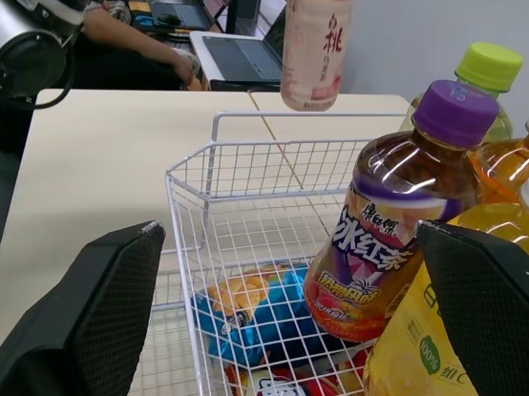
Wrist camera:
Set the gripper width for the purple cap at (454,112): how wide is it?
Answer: 29mm
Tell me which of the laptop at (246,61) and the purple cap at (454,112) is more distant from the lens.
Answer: the laptop
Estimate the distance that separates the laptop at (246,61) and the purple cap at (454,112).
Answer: 1201mm
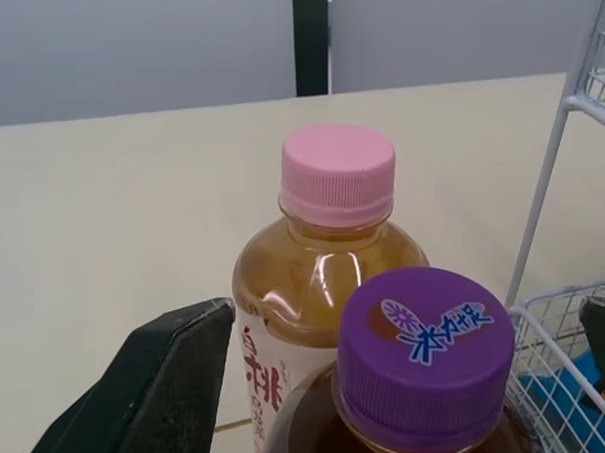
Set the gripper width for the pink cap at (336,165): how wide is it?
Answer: 28mm
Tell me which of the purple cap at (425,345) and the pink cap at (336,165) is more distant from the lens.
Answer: the pink cap
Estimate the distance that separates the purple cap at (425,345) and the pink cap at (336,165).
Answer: 64mm
